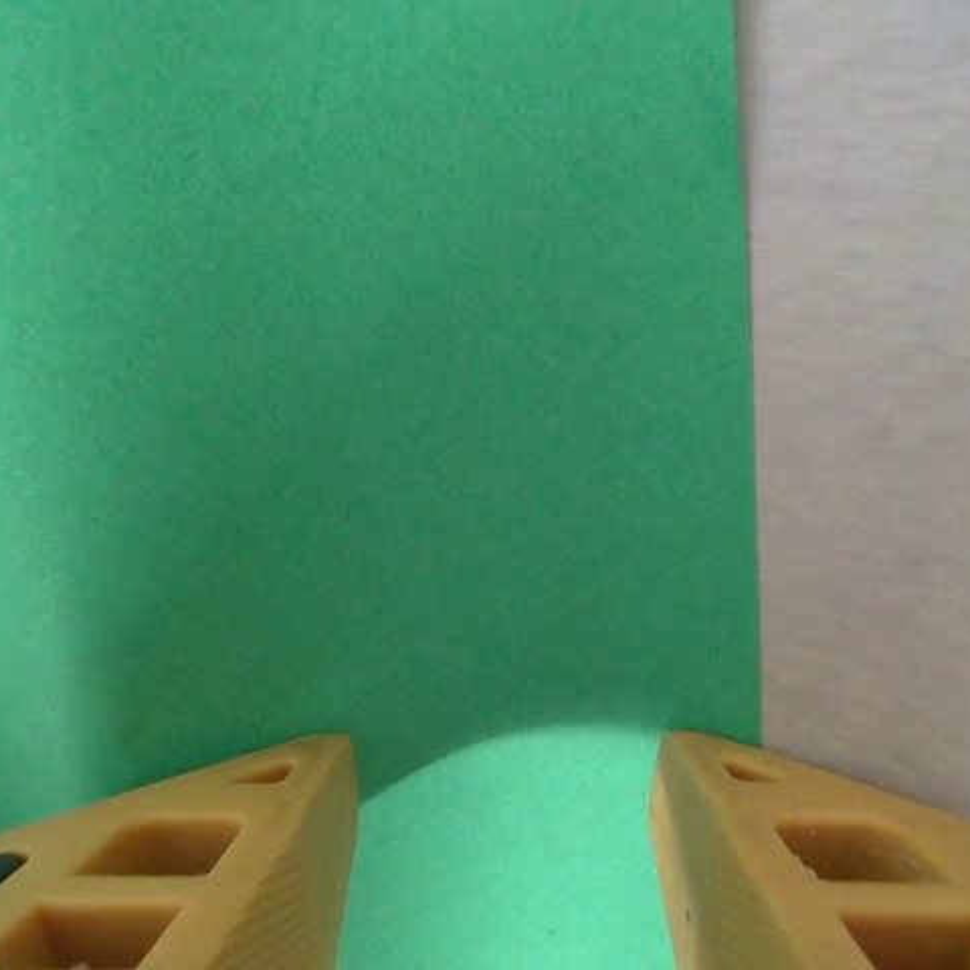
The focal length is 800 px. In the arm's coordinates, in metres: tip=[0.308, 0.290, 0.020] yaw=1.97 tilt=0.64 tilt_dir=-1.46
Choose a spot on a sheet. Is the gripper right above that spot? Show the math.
Sheet: pixel (312, 364)
Going straight down, the gripper lands at: (512, 767)
Offset right in the picture ≈ -0.018 m
Offset up in the picture ≈ 0.047 m
Picture right, in the arm's axes = (cos(yaw), sin(yaw)) = (cos(1.97), sin(1.97)) = (-0.389, 0.921)
Picture up, in the arm's axes = (-sin(yaw), cos(yaw)) = (-0.921, -0.389)
Move = offset right × picture right + offset up × picture up = -0.018 × (-0.389, 0.921) + 0.047 × (-0.921, -0.389) = (-0.036, -0.035) m
Goal = tip + move = (0.308, 0.290) + (-0.036, -0.035) = (0.272, 0.255) m
Length of the move = √((-0.036)² + (-0.035)²) = 0.050 m
Lined up (within 0.02 m)? 0.050 ≥ 0.02, so no
